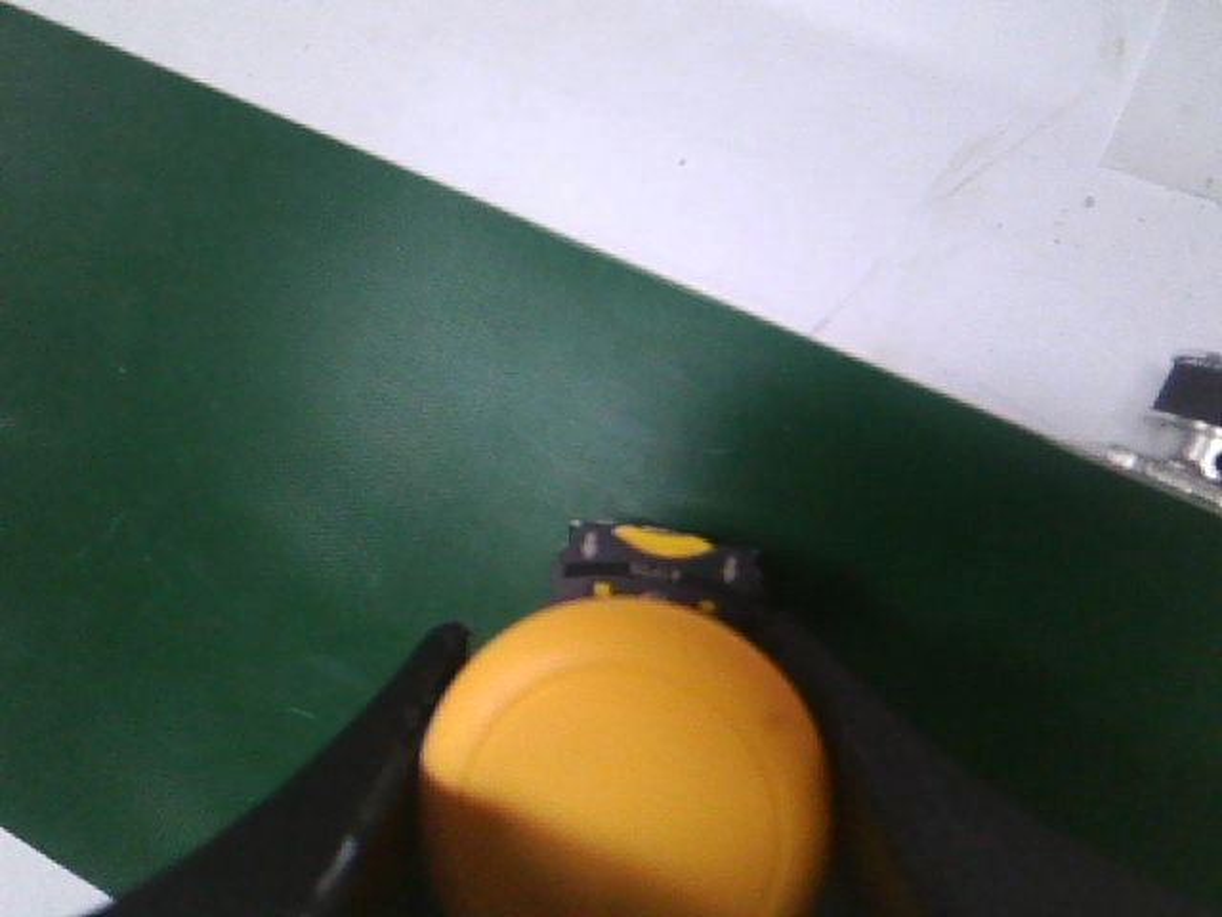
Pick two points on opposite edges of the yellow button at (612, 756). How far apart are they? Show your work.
True size ~ 3.6 cm
Opposite edges: (422, 756), (823, 756)
Size in pixels = 823 - 422 = 401 px
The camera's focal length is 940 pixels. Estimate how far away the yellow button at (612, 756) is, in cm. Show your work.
Depth = focal length * true size / size in pixels = 940 * 3.6 / 401 = 8.4 cm
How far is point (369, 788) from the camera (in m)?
0.078
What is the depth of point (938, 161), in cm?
21.7
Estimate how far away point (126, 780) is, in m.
0.182
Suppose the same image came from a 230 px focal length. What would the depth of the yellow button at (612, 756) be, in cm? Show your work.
Depth = focal length * true size / size in pixels = 230 * 3.6 / 401 = 2.1 cm
